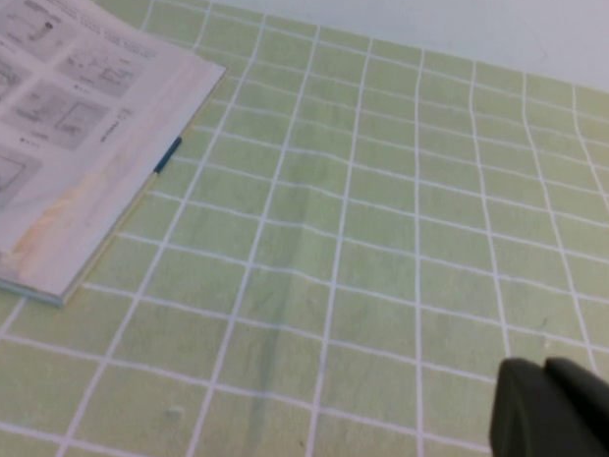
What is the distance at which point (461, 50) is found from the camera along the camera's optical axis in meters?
0.56

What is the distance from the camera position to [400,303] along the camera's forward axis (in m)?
0.33

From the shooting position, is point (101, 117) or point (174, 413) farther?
point (101, 117)

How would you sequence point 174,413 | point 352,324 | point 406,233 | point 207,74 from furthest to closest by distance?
point 207,74, point 406,233, point 352,324, point 174,413

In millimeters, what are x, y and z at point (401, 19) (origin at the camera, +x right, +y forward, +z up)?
(87, 543, 188)

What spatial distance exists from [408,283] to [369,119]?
172mm

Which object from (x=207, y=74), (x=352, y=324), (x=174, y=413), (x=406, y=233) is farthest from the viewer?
(x=207, y=74)

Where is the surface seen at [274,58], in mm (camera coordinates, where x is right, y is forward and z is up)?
(-25, 505, 143)

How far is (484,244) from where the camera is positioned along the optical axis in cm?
38.3

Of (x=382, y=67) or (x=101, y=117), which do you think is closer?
(x=101, y=117)

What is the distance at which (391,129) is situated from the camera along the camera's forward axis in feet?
1.52

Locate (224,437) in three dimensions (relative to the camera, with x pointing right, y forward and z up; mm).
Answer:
(-34, 251, -89)

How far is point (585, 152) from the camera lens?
494 mm

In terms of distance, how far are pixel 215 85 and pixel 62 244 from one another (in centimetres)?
19.9

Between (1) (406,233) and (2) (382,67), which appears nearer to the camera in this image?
(1) (406,233)

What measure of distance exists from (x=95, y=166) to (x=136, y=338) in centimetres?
12.5

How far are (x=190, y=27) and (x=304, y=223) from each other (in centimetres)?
24.2

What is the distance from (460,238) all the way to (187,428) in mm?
213

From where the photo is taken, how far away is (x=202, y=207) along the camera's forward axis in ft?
1.17

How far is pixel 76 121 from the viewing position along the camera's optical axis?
37.9cm

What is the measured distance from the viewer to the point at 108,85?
0.42 m

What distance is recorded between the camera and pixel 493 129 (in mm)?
494

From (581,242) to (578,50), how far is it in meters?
0.23
